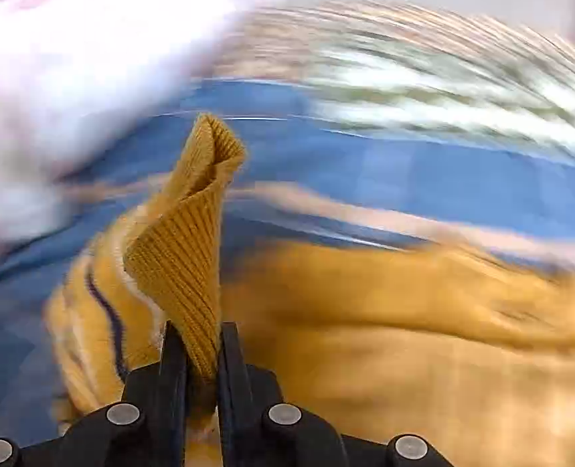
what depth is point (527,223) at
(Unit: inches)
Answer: 15.2 inches from the camera.
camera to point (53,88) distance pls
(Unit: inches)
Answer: Point (53,88) sits about 14.8 inches away.
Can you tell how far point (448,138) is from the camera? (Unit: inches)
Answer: Its depth is about 19.5 inches.
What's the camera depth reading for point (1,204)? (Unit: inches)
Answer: Estimated at 12.6 inches.
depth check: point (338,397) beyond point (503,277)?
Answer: no
